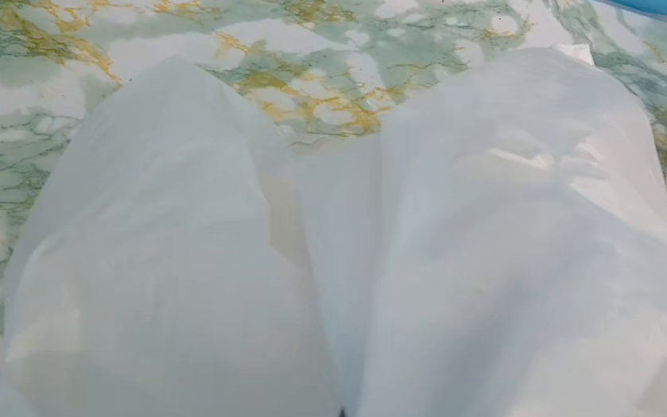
closest to lens, the point at column 5, row 256 or the point at column 422, row 62:
point at column 5, row 256
depth of the point at column 400, row 88 (mm):
420
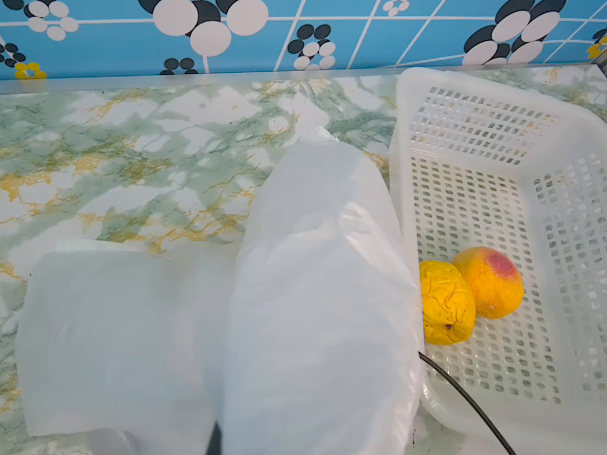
closest to lens, the point at column 6, row 20 or the point at column 249, row 30:
point at column 6, row 20
depth of the point at column 577, row 388 (mm):
496
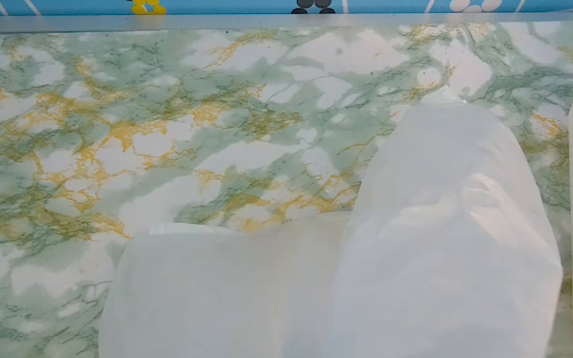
depth of the point at column 343, row 84 (mm):
464
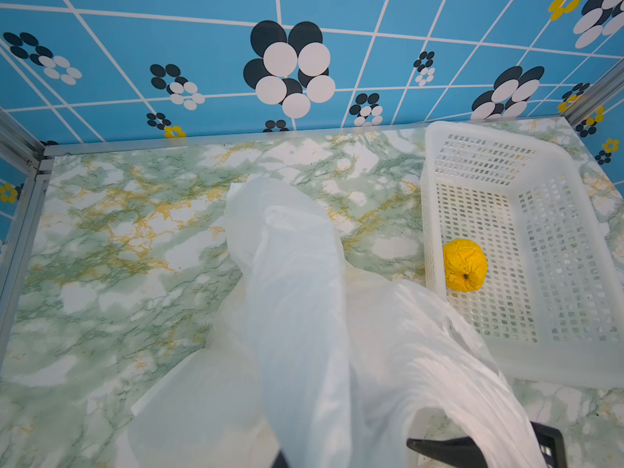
depth of the point at column 337, row 54 (mm):
421
